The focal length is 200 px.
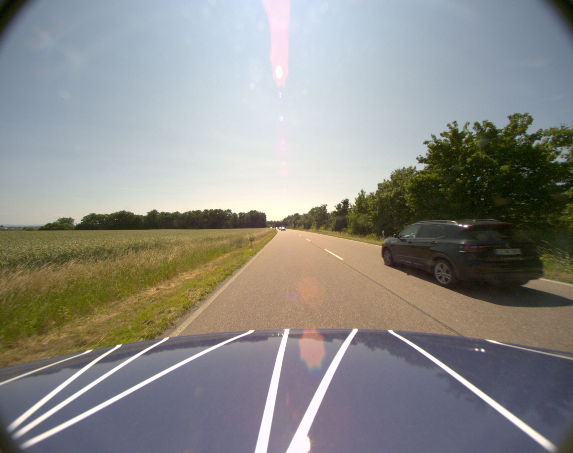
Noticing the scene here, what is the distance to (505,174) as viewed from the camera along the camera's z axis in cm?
915

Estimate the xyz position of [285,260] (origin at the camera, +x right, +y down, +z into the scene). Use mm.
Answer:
(-94, 1579, 10130)

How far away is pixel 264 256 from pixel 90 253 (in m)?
7.51

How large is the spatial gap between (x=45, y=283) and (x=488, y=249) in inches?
384

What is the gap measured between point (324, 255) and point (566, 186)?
40.9 ft

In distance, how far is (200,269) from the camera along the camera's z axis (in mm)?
9186

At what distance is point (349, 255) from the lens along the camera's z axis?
1094 cm

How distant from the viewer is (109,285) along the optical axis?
225 inches

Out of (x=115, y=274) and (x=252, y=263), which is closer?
(x=115, y=274)

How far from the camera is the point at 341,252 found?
12230mm

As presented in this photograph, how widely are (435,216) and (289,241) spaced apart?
13210 mm

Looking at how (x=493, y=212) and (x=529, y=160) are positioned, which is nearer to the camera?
(x=529, y=160)

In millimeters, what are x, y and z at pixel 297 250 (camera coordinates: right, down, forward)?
(647, 1505, 13860)

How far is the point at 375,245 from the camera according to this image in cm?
1529

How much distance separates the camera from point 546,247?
2896mm

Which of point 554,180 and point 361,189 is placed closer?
point 554,180

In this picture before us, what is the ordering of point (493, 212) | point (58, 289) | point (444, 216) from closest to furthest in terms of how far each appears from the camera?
point (58, 289) < point (493, 212) < point (444, 216)

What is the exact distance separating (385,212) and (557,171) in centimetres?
1212

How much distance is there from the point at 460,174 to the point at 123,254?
17.7 meters

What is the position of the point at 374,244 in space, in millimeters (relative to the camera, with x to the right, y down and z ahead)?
(7028, 1233, 16294)

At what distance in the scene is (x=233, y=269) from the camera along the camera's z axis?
7889mm

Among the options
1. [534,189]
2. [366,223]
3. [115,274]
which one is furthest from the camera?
[366,223]

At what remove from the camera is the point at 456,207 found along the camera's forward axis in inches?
433
